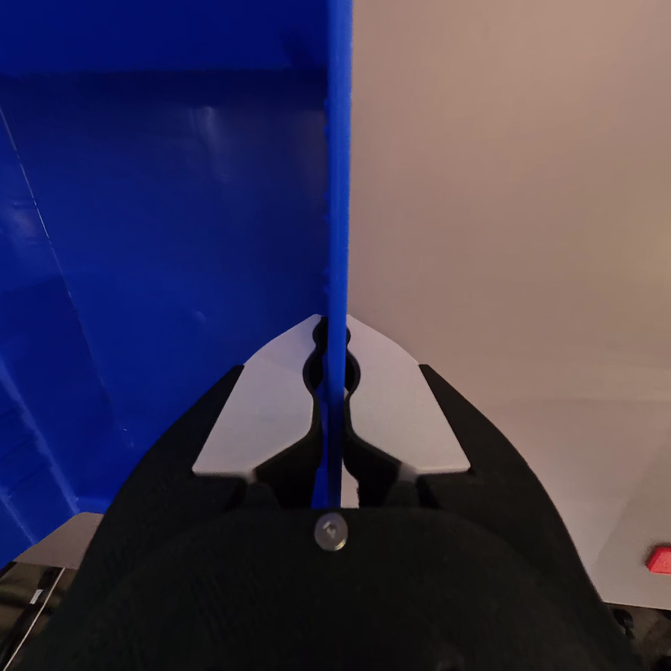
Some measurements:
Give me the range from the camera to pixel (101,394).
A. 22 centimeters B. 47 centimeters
A
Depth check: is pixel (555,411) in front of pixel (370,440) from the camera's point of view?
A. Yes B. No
B
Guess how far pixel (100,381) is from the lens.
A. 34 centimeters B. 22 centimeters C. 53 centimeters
B
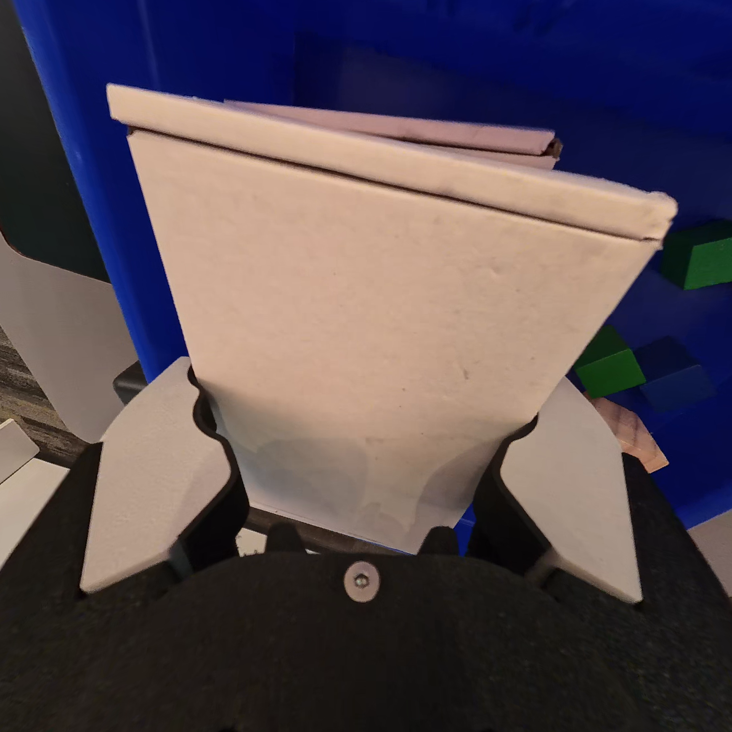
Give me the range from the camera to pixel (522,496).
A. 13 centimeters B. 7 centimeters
B
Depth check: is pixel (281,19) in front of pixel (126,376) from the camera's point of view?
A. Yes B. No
A
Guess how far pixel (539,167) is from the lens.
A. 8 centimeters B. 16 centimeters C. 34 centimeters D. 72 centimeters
A
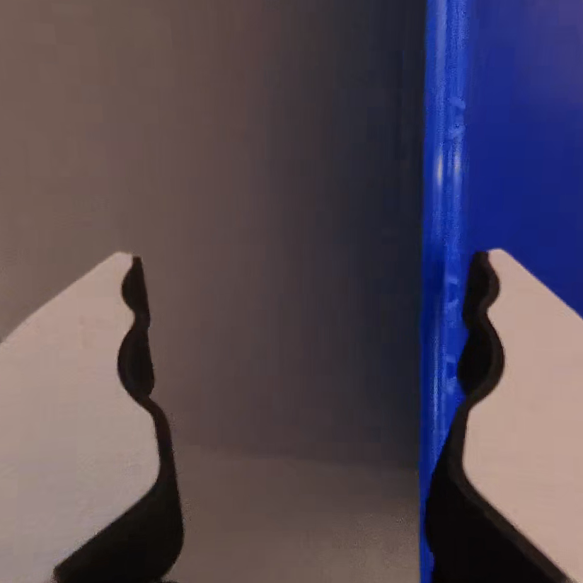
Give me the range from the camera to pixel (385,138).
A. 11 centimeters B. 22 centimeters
B
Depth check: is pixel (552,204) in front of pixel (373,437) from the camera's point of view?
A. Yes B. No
A
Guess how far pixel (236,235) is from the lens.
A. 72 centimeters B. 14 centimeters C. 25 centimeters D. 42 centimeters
C
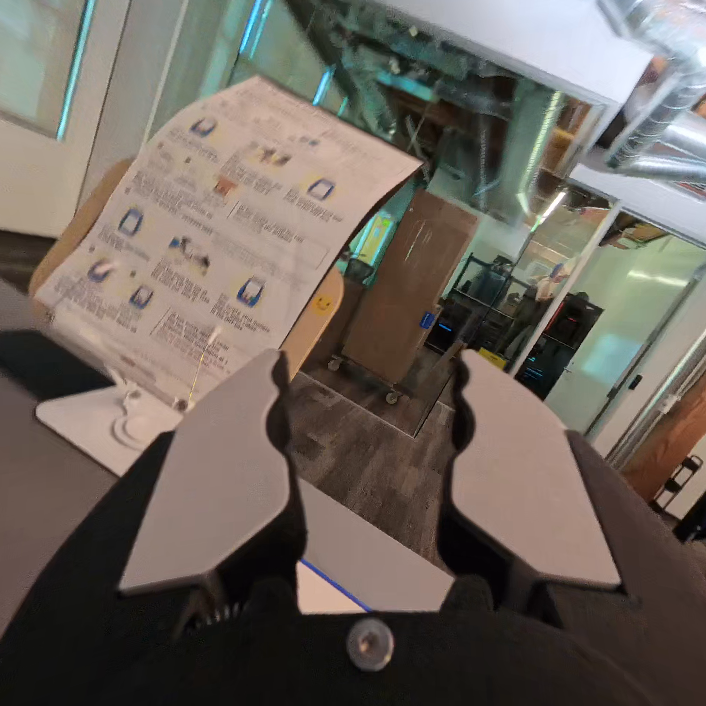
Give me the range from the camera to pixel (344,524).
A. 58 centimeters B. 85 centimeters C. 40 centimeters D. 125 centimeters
A
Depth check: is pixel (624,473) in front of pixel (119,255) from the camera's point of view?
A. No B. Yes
A
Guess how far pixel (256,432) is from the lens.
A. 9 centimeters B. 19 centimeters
A
